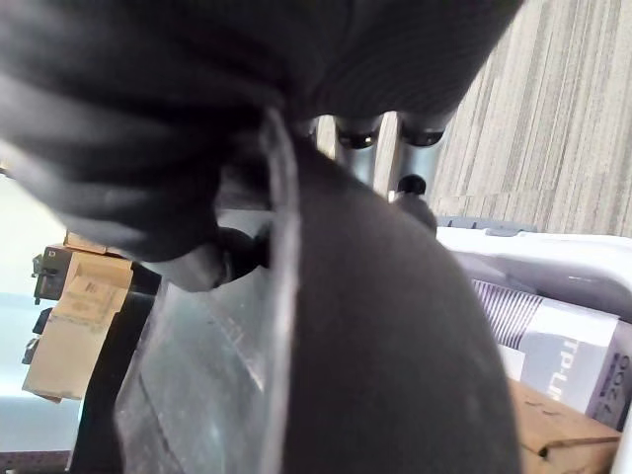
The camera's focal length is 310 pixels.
Operator: The surface at (302, 306) or the surface at (354, 186): which one is farther away from the camera?
Robot: surface at (354, 186)
Operator: Give the 3D distance separating the surface at (302, 306) and the surface at (478, 419). Report lengths in centimeters. Just the number.
Robot: 4.3
Operator: What depth does the camera see the surface at (308, 260) at? Report lengths in centimeters. Just the number.
Robot: 6.5
Operator: From the viewpoint of this shot, is the surface at (491, 33) under 20 centimeters away?
Robot: yes
Operator: Let me check the distance from the surface at (354, 186) to the surface at (308, 260). Report lengths in centimeters. Just the number.
Robot: 3.0
